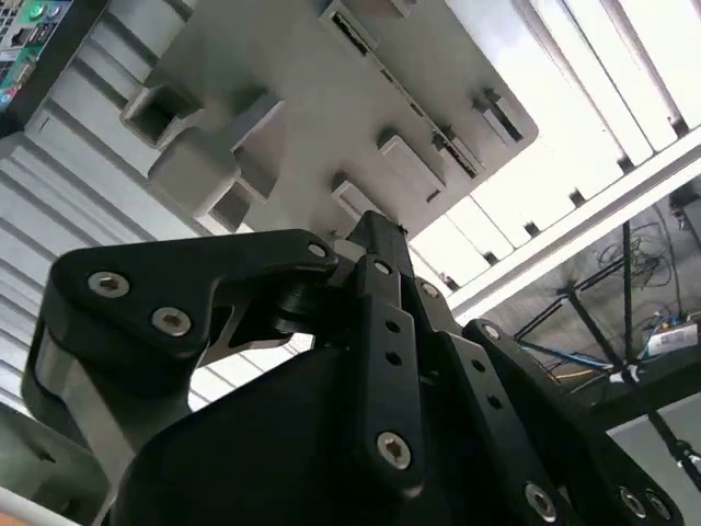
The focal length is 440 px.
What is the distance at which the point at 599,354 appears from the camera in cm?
145.0

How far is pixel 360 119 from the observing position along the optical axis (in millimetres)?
300

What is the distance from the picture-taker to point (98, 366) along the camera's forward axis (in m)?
0.07

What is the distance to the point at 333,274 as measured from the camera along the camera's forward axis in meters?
0.12

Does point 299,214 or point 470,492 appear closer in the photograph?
point 470,492

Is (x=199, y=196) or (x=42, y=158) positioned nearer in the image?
(x=199, y=196)

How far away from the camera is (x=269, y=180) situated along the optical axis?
0.31 m

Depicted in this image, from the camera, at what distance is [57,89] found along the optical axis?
30.2cm

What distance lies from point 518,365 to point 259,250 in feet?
0.23

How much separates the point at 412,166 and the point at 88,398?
266mm

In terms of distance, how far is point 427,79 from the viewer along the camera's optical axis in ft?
0.94

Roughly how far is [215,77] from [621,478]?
0.30 meters

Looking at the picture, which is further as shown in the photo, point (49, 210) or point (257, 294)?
point (49, 210)

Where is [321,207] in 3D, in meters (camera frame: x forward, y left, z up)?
(0.334, 0.021, 0.040)

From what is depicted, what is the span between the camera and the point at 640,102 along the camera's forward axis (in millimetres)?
297

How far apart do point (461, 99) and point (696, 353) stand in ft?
5.51

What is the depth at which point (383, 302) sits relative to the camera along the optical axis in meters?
0.10

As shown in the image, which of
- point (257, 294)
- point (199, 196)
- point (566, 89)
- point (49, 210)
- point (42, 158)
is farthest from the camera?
point (49, 210)

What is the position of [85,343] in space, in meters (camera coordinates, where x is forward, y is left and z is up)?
(0.069, 0.042, -0.014)

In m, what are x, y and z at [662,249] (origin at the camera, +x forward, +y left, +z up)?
(1.247, -0.910, 0.030)

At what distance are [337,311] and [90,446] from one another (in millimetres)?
61

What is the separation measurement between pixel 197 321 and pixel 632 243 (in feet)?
4.72

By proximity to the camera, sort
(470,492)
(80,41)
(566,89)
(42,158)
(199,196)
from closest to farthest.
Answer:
(470,492), (199,196), (80,41), (566,89), (42,158)
